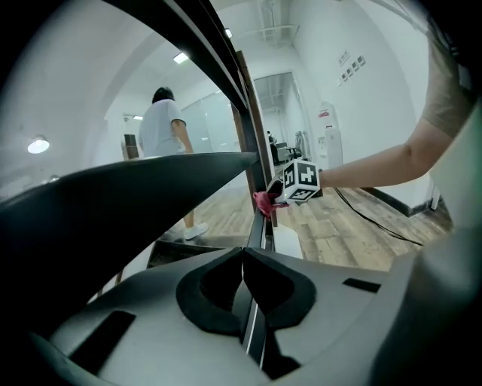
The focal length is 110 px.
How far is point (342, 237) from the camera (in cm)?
63.9
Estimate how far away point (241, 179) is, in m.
2.841
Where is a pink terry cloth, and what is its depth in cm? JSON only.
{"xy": [263, 199], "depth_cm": 38.9}
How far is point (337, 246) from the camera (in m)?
0.590
